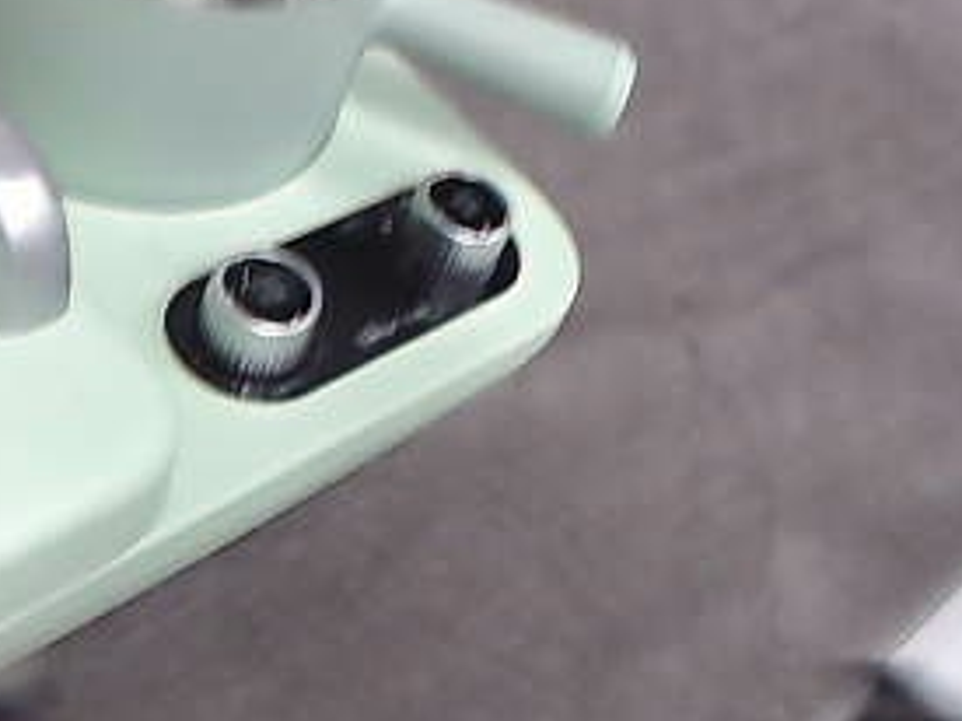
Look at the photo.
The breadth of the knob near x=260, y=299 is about 1.3 inches.
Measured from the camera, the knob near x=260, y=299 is 17.9 inches away.
